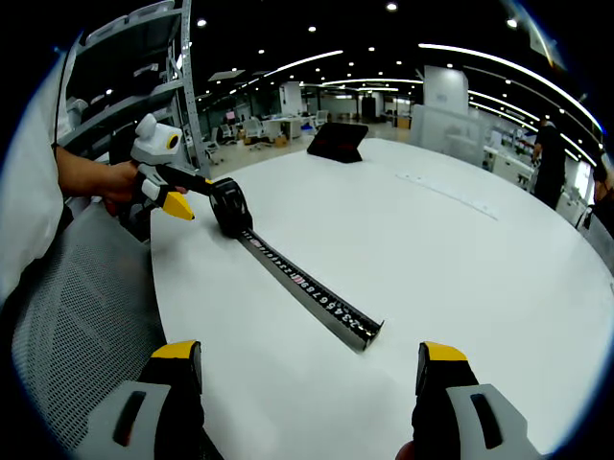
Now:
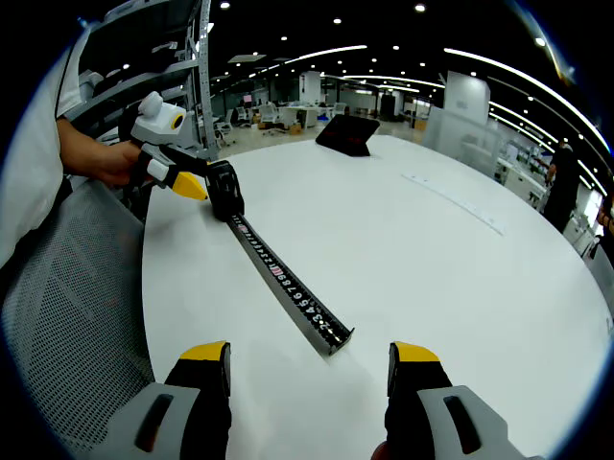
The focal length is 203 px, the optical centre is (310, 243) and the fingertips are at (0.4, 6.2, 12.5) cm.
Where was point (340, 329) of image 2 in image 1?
[370, 324]
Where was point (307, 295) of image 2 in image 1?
[333, 298]
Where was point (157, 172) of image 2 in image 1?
[150, 193]
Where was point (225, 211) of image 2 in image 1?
[234, 227]
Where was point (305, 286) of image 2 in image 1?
[329, 290]
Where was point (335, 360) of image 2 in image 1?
[369, 353]
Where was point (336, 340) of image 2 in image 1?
[367, 335]
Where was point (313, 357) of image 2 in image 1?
[347, 354]
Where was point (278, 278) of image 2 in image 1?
[302, 286]
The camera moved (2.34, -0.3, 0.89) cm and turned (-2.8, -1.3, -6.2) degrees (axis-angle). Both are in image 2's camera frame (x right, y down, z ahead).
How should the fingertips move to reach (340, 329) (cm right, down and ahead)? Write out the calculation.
Same point in image 1: (370, 324)
Lens distortion: too large to triangulate
Depth by eye ≈ 15.6 cm
Right of the camera ≈ 2.5 cm
Down from the camera ≈ 7.1 cm
Offset = (right, down, depth) − fingertips = (2.5, 7.1, 15.6) − (0.4, 6.2, 12.5) = (2.1, 0.9, 3.1) cm
Is that point where the fingertips would close? no
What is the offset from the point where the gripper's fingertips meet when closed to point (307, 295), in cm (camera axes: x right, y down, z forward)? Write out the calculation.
Same point in image 1: (333, 298)
Lens distortion: small
Without the rotation = (333, 298) rotated by (2.8, 1.3, 6.2) degrees = (332, 290)
Parallax in x = 332 − 307 = 25 px
Pixels from centre = 332 − 310 = 22 px
Depth = (focal length × move right − pixels from centre × move ahead) ÷ parallax = (203 × 2.34 − 22 × 0.89) ÷ 25 = (475.02 − 19.58) ÷ 25 = 455.44 ÷ 25 = 18.2 cm
Right of the camera = (x − centre x) × depth ÷ focal length = (307 − 310) × 18.2 ÷ 203 = -0.3 cm
Down from the camera = (y − centre y) × depth ÷ focal length = (295 − 243) × 18.2 ÷ 203 = 4.7 cm
Offset = (right, down, depth) − fingertips = (-0.3, 4.7, 18.2) − (0.4, 6.2, 12.5) = (-0.7, -1.5, 5.7) cm
Is that point where the fingertips would close? no
